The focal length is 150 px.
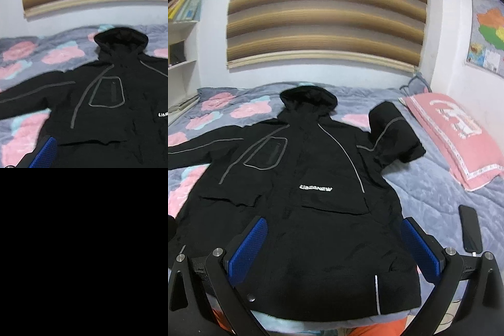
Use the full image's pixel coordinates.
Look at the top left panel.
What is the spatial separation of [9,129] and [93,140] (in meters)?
0.31

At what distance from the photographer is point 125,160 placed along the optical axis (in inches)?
9.59

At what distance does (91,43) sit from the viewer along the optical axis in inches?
35.13

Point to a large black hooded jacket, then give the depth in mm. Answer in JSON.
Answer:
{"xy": [124, 121], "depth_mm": 310}

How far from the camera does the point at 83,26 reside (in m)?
1.05

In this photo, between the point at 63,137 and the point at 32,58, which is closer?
the point at 63,137

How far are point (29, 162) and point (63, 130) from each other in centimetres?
25.9

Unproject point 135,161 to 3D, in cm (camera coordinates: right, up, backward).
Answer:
(8.6, -13.9, -23.7)

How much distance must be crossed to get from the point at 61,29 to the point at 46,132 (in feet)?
2.93

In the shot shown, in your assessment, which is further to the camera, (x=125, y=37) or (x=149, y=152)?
(x=125, y=37)

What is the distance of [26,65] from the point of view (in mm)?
826

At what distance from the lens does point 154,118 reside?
29.5cm

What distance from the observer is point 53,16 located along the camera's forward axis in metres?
1.01

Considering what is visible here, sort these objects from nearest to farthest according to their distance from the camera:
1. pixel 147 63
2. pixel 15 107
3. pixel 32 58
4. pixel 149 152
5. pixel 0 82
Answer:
pixel 149 152, pixel 15 107, pixel 147 63, pixel 0 82, pixel 32 58

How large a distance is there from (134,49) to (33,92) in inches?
19.49

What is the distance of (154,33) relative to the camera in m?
0.90

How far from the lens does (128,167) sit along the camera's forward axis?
23.2 cm

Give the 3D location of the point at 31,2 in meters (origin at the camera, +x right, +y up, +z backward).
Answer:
(-0.404, 0.560, -0.934)
